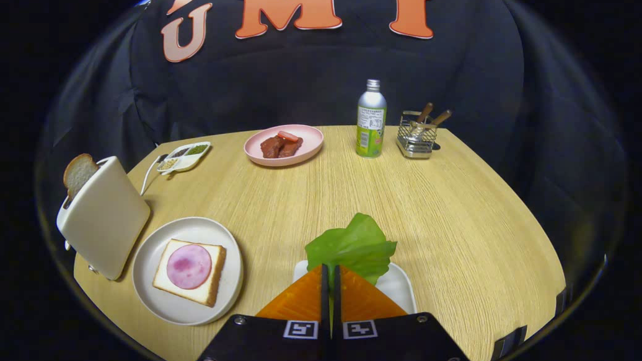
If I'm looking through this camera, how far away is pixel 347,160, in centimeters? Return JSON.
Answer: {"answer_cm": 46.4}
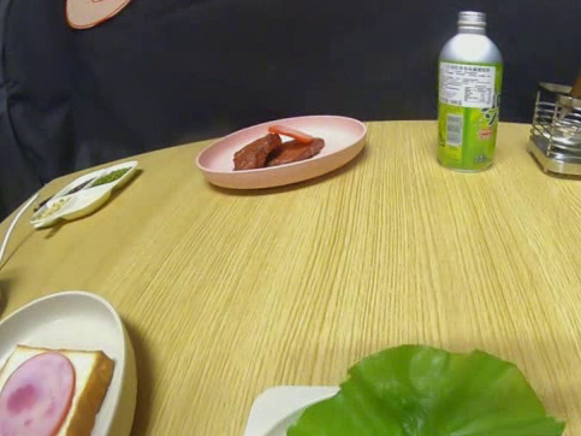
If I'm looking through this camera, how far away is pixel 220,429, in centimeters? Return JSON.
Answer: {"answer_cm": 17.1}
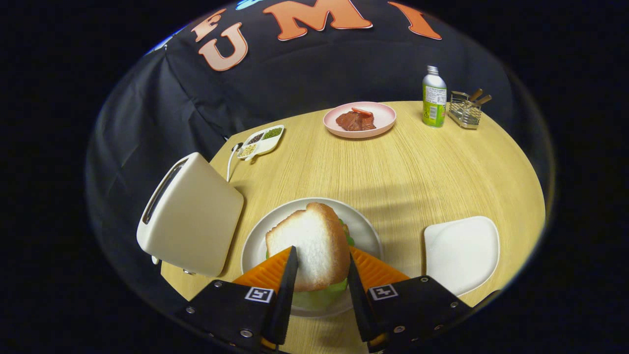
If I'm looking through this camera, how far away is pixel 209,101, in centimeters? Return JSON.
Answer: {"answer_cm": 64.5}
